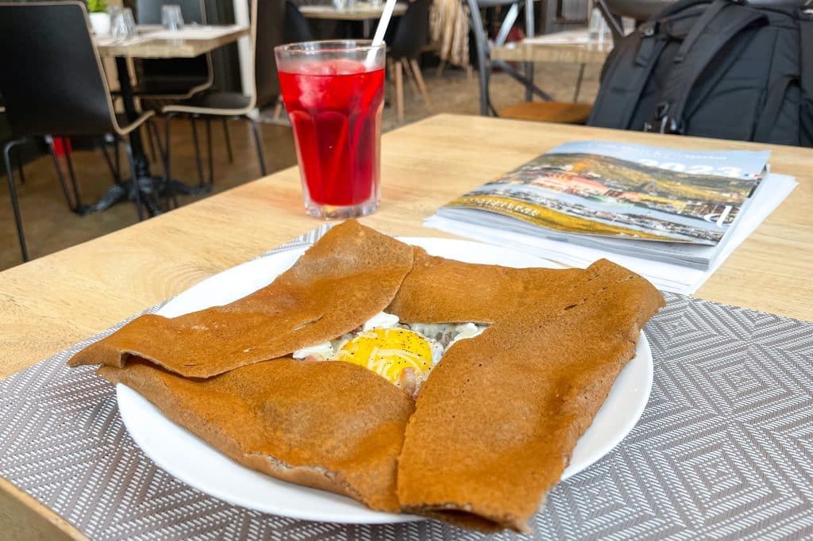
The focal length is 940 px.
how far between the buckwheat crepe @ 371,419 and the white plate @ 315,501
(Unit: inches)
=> Roughly 1.9in in a straight line.
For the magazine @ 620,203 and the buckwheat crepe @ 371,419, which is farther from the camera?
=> That would be the magazine.
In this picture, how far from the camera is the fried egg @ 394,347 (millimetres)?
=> That's 500mm.
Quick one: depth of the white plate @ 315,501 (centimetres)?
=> Its depth is about 40.0cm.
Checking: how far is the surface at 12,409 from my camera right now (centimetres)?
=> Somewhere near 52.1cm.
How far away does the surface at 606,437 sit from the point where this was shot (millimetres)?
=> About 425mm from the camera.
